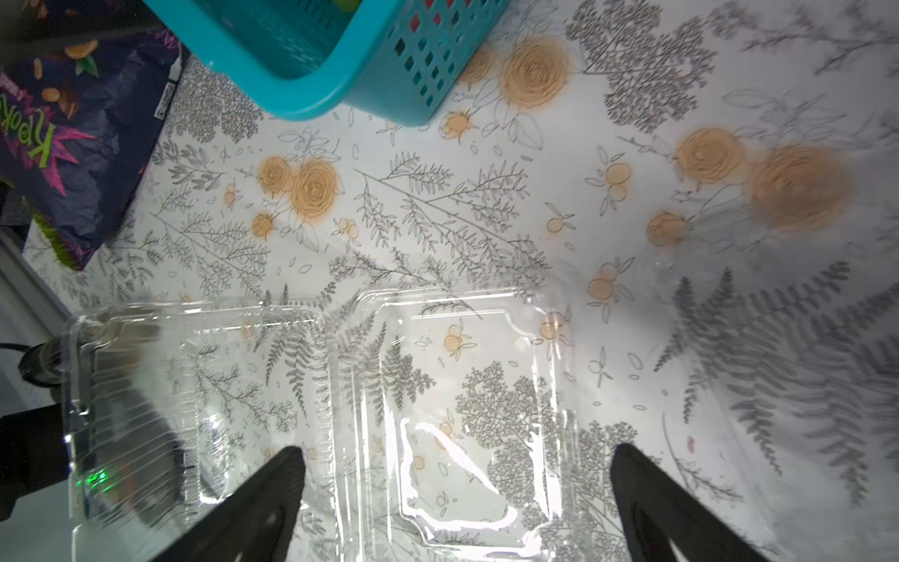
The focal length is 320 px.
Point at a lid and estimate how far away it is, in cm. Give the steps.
Location: (454, 434)
Edge pixels: (335, 422), (573, 422)
Apparent span = 573 - 335 = 238 px
Real span ≈ 16.6 cm
Depth = focal length · real span / apparent span = 320 · 16.6 / 238 = 22.3 cm
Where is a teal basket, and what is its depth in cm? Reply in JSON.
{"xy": [401, 75], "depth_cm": 15.3}
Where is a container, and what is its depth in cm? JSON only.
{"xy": [179, 416], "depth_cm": 28.6}
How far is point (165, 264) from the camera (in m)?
0.294
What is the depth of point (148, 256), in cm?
30.2
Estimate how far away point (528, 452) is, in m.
0.191
